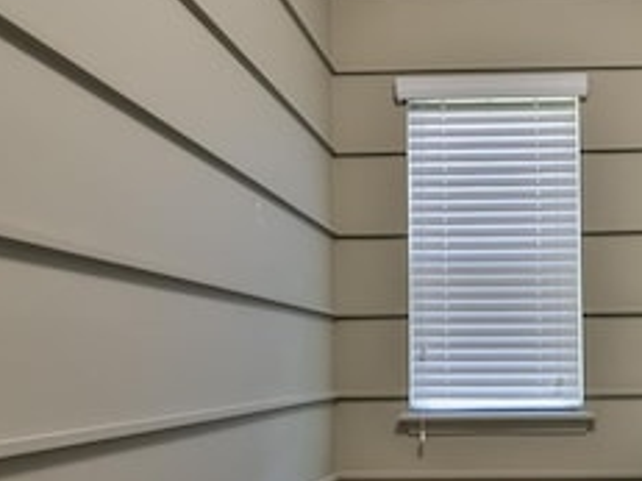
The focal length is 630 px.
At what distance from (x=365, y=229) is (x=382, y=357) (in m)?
0.46

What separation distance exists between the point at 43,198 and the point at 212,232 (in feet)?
1.55

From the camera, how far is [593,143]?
82.9 inches

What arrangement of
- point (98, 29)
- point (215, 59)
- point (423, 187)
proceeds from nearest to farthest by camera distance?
point (98, 29), point (215, 59), point (423, 187)

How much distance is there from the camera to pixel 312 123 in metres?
2.20

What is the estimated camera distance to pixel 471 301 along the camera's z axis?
217cm

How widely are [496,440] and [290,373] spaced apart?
0.75 meters

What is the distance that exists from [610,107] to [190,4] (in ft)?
4.48

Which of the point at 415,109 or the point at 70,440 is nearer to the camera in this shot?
the point at 70,440

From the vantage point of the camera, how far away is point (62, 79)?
1.13m

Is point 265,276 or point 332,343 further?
point 332,343

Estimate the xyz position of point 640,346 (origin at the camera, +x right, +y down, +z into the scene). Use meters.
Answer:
(1.09, 0.35, 1.92)

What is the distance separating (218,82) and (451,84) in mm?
962

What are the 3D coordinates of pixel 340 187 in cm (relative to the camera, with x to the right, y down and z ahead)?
(11, -17, 238)

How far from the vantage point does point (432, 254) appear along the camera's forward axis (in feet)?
7.36

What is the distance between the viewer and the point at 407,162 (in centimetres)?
232

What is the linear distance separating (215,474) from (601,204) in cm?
150

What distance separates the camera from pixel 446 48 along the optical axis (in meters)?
2.33

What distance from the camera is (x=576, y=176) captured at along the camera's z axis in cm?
209

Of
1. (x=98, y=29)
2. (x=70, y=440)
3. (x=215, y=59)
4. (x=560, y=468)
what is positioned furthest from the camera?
(x=560, y=468)

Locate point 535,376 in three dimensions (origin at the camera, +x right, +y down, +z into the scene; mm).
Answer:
(741, 466, 2039)

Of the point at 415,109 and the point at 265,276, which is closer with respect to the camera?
the point at 265,276

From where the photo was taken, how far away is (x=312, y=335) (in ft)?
6.82
